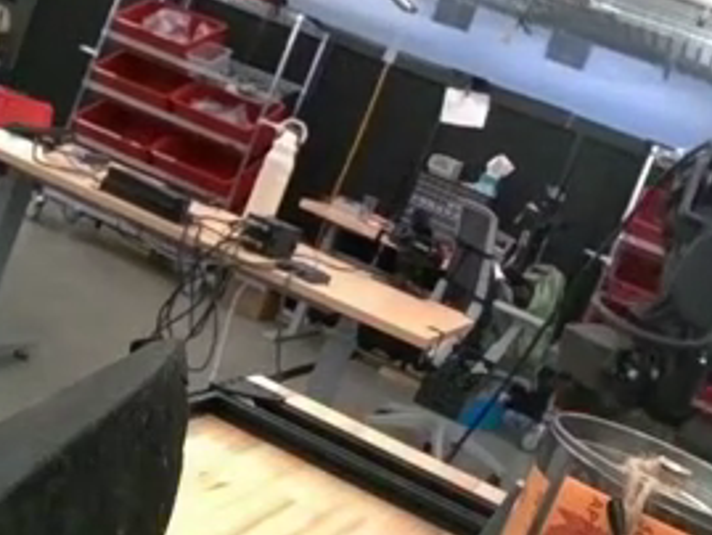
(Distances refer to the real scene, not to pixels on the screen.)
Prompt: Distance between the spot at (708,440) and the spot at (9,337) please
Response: 9.2 ft

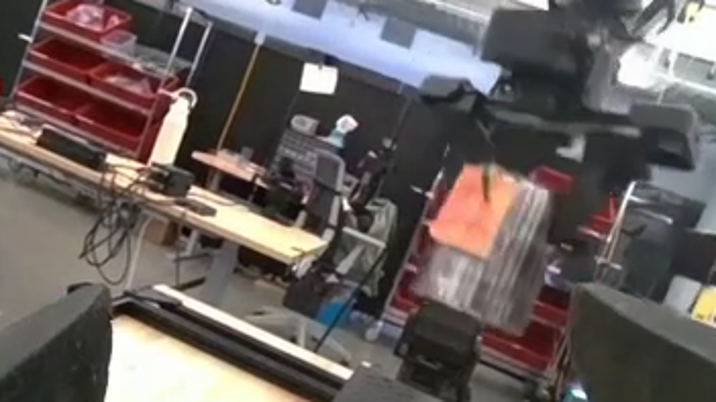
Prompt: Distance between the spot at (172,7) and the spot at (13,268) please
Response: 7.8 ft

